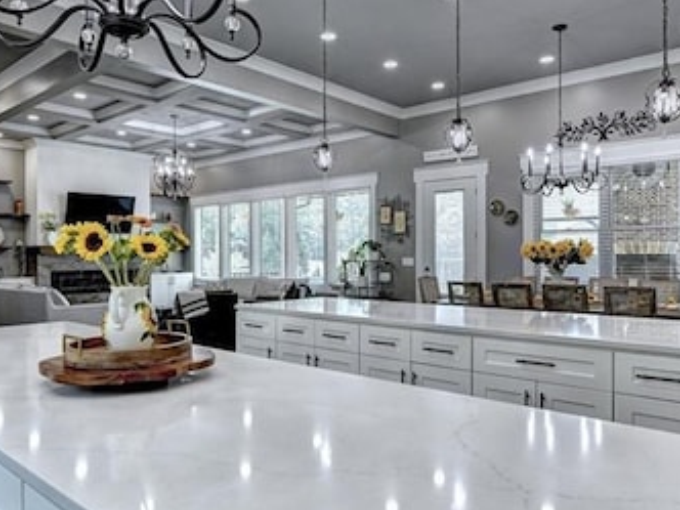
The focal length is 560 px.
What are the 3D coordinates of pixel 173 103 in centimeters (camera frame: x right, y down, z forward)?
(-211, -190, 707)

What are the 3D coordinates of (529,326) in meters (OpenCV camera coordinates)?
(0.92, 0.35, 2.74)

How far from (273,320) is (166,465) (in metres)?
2.69

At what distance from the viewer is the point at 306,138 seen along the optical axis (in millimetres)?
9778

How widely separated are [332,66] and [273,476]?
241 inches

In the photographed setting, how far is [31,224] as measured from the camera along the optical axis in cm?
935

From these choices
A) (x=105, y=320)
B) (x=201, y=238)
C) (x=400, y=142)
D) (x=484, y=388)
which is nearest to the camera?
(x=105, y=320)

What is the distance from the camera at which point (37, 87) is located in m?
6.01

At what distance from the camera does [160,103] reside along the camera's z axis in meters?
7.05

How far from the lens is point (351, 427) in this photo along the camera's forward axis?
128 cm

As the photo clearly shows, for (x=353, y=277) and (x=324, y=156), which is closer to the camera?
(x=324, y=156)

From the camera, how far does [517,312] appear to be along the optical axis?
3.35 metres

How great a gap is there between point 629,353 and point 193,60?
483cm

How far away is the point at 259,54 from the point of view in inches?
240

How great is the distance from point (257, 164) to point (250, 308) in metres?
7.24

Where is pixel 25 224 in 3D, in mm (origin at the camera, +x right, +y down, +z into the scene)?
(-5376, -518, 9505)

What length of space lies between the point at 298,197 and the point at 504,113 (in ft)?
13.2

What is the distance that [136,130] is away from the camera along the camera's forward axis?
9094 millimetres

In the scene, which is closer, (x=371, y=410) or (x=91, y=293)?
(x=371, y=410)

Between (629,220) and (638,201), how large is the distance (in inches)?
8.5

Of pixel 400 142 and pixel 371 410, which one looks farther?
pixel 400 142

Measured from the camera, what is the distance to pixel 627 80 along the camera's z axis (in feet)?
21.0

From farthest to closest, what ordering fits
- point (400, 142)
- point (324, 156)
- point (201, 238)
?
point (201, 238) → point (400, 142) → point (324, 156)
